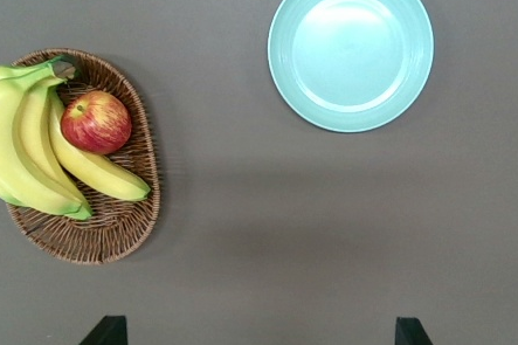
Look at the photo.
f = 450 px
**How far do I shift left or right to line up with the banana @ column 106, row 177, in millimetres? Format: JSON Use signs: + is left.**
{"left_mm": 215}

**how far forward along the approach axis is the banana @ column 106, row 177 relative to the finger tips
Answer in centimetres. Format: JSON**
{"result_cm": 38.9}

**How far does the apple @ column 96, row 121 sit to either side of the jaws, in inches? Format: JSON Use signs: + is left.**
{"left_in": 8.3}

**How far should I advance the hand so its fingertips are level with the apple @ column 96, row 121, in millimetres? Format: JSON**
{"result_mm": 356}

